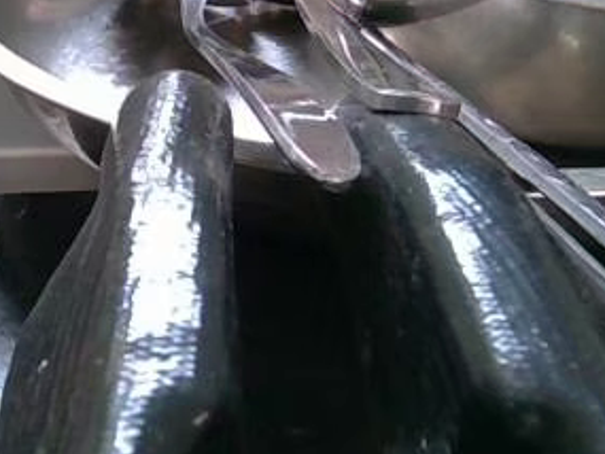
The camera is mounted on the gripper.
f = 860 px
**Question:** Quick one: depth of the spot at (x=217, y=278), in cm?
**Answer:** 6.6 cm.

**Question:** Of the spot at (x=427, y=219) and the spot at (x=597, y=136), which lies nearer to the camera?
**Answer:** The spot at (x=427, y=219).

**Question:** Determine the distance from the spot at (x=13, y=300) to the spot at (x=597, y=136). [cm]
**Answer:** 12.0 cm.

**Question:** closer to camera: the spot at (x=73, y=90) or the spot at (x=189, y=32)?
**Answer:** The spot at (x=73, y=90).

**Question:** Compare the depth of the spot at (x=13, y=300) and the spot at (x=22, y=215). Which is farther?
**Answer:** The spot at (x=22, y=215).

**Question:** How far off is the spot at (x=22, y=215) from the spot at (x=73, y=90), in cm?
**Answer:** 4.0 cm.

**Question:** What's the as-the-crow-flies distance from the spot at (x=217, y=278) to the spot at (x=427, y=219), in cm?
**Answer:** 1.8 cm.

